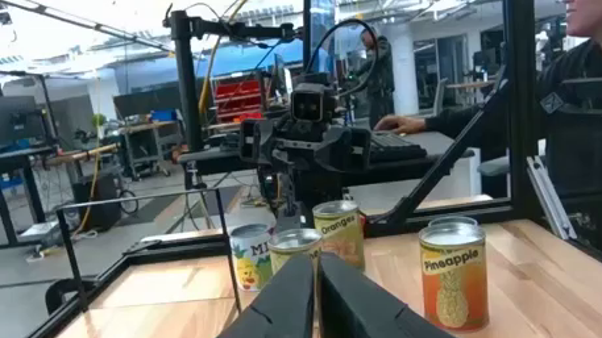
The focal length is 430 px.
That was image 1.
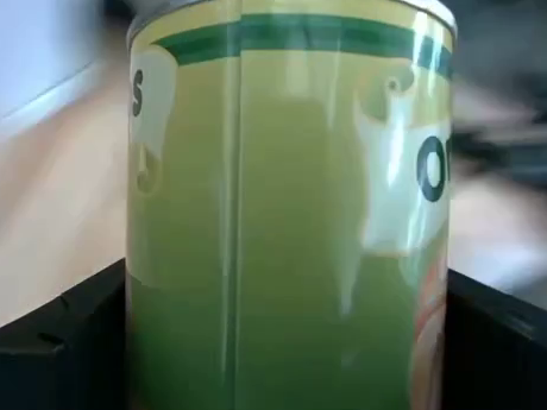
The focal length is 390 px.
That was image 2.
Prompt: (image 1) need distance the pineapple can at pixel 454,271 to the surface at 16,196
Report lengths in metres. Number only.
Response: 5.50

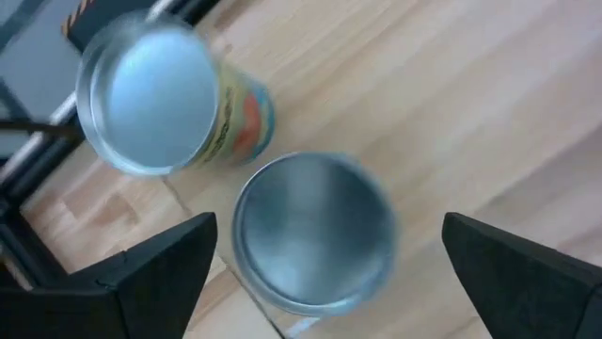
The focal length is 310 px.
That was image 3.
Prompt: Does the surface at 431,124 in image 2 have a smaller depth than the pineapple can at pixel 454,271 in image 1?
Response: yes

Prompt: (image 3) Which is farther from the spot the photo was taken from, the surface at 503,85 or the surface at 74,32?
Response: surface at 74,32

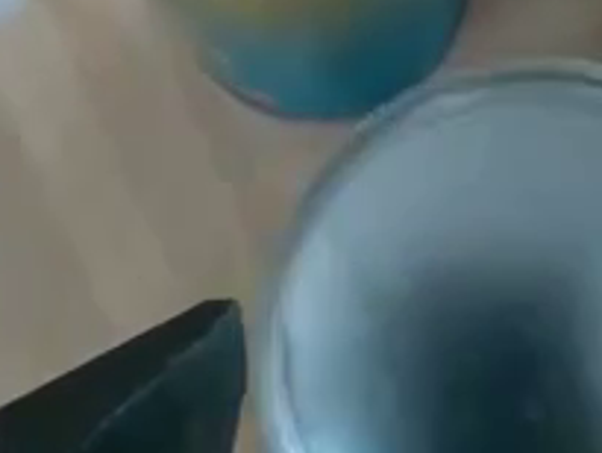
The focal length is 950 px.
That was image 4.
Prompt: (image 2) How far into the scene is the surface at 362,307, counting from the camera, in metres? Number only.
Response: 0.06

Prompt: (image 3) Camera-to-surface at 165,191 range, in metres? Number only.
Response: 0.29

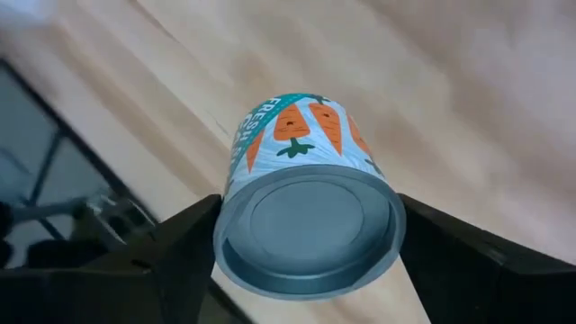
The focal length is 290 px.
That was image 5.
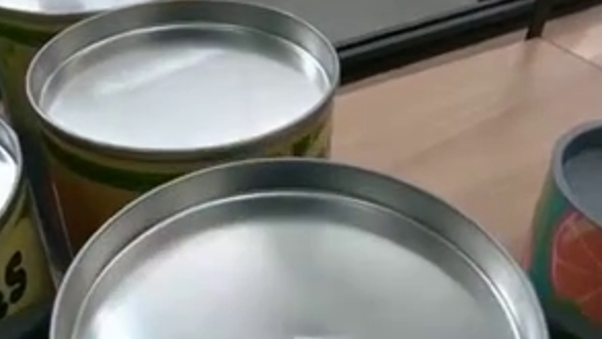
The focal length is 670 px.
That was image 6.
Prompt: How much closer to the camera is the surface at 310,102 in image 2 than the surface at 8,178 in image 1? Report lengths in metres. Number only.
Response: 4.43

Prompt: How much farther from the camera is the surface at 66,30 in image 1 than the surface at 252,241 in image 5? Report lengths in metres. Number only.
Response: 4.63

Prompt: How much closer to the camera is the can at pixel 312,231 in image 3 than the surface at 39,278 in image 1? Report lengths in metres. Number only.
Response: 3.12

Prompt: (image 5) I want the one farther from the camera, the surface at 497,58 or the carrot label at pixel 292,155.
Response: surface at 497,58

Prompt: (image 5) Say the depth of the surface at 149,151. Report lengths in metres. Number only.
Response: 0.34

